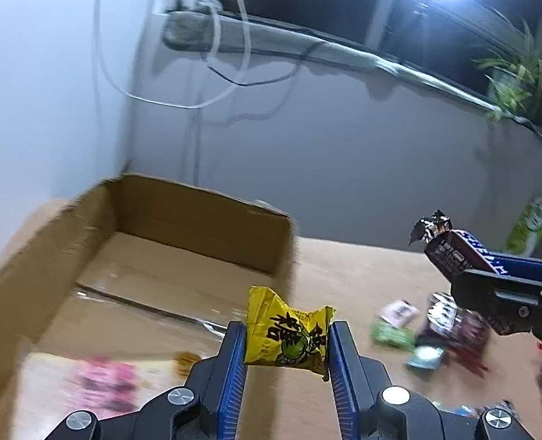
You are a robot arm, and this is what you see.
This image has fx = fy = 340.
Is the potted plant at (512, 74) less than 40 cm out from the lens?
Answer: No
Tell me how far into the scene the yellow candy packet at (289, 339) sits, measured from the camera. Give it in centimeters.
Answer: Maybe 10.9 cm.
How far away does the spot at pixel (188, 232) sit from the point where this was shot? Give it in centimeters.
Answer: I'd say 29.5 cm.
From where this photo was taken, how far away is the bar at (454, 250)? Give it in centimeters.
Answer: 14.4 cm or so.
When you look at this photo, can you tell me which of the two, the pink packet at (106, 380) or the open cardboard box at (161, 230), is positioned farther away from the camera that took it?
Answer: I'd go with the open cardboard box.
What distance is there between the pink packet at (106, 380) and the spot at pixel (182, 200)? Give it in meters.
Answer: Around 0.166 m.
